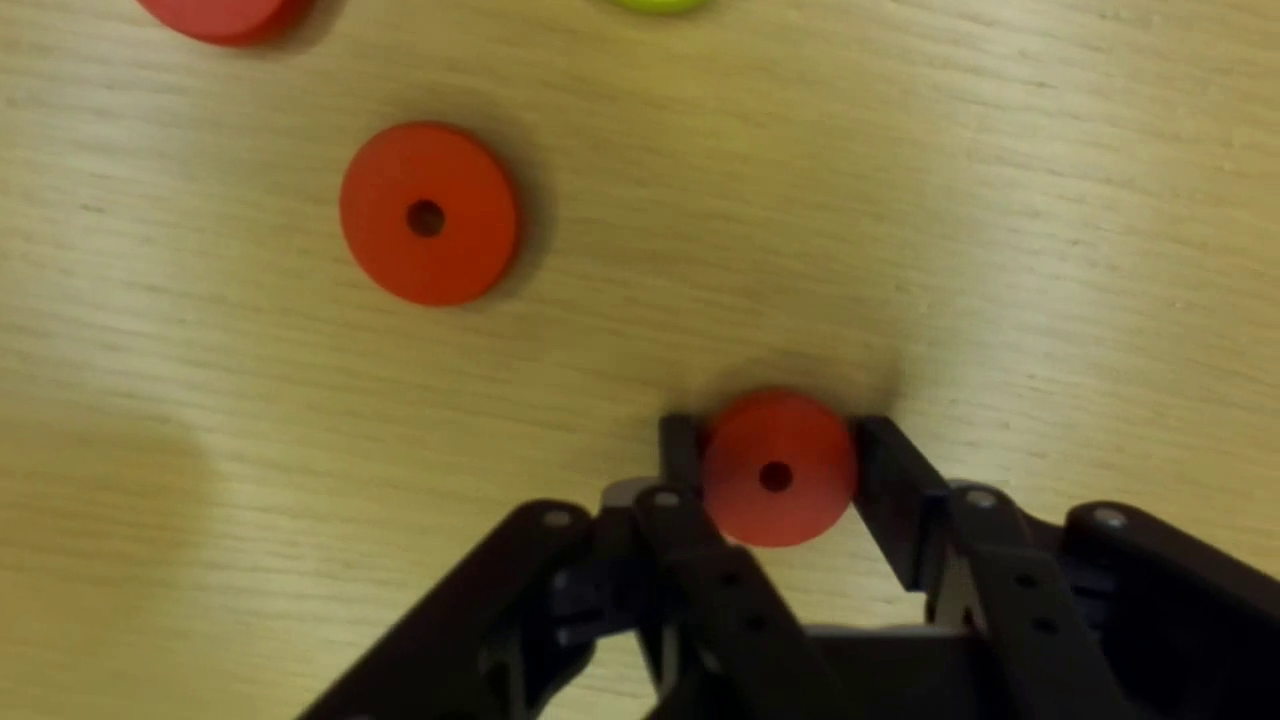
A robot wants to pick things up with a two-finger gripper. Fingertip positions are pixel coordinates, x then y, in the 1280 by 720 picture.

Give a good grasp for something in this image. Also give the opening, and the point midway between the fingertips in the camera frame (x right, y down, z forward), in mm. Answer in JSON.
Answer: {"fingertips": [[381, 70], [495, 340]], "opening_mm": 59, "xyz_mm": [-42, -32, 154]}

